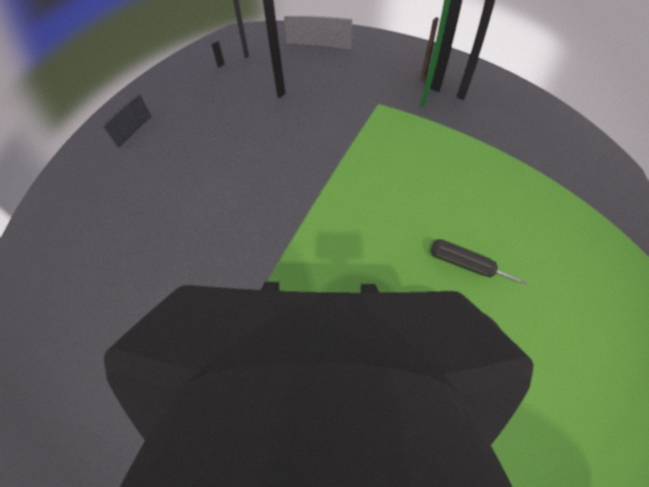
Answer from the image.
Q: What is the depth value of the screwdriver seen at (466, 259) (cm)?
A: 22 centimeters.
Q: What's the camera depth reading for pixel (469, 103) (cm)?
A: 187 centimeters.
Q: What's the camera's distance to pixel (135, 272) (cm)?
A: 114 centimeters.
Q: Distance from camera to pixel (472, 232): does it exceed 50 centimeters? Yes or no?
A: No.
Q: Pixel (73, 318) is how far from the camera (cm)?
A: 99 centimeters.
Q: Camera distance of pixel (484, 240) (cm)?
A: 25 centimeters.
Q: Please identify which of pixel (538, 332) and pixel (315, 135) is nearest the camera.
A: Pixel (538, 332).
